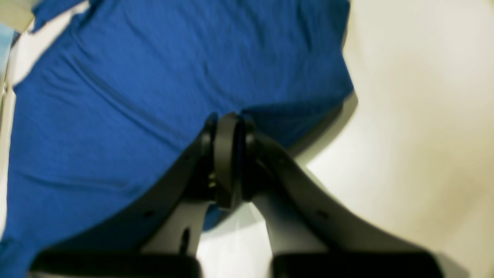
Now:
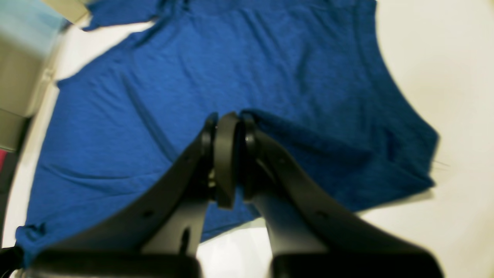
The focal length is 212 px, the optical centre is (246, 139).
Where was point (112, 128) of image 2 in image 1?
[76, 108]
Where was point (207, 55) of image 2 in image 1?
[152, 8]
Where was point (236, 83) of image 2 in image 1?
[184, 23]
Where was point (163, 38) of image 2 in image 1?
[107, 9]
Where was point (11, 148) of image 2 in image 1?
out of view
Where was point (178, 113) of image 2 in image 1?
[136, 70]
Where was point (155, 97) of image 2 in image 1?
[111, 64]
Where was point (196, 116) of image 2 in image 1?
[153, 65]
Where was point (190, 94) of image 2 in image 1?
[143, 49]
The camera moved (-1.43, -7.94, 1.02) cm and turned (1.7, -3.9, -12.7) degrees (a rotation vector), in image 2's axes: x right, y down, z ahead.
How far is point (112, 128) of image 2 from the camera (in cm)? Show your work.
Same point in image 1: (76, 108)
Lens distortion: small
With the camera's turn undone = (76, 108) rotated by (-1.7, 3.9, 12.7) degrees = (109, 83)
Shift in y = 83 - 128 = -45 px
Pixels from centre = 83 - 139 = -56 px
Depth = (focal length * move down - pixels from centre * move ahead) / shift = (212 * (-7.94) - (-56) * 1.02) / (-45) = (-1683.28 - (-57.12)) / (-45) = -1626.16 / (-45) = 36.1 cm
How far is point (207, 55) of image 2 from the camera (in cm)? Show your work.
Same point in image 1: (152, 8)
Lens distortion: small
With the camera's turn undone = (152, 8) rotated by (-1.7, 3.9, 12.7) degrees = (199, 4)
Shift in y = 4 - 55 = -51 px
Pixels from centre = 4 - 139 = -135 px
Depth = (focal length * move down - pixels from centre * move ahead) / shift = (212 * (-7.94) - (-135) * 1.02) / (-51) = (-1683.28 - (-137.7)) / (-51) = -1545.58 / (-51) = 30.3 cm
